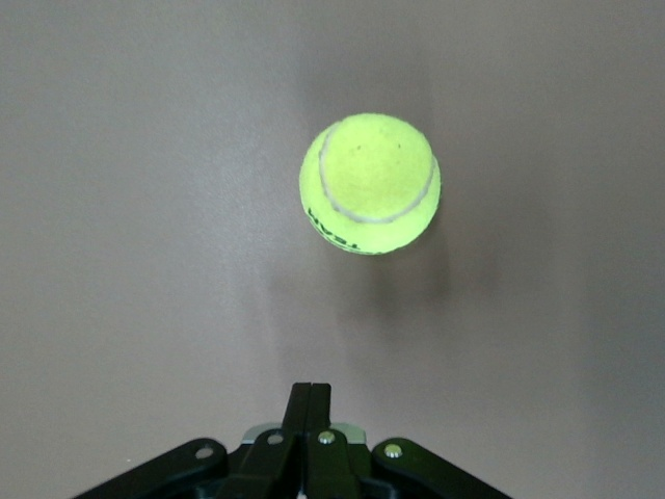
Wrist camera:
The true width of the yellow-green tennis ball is 5.3 centimetres.
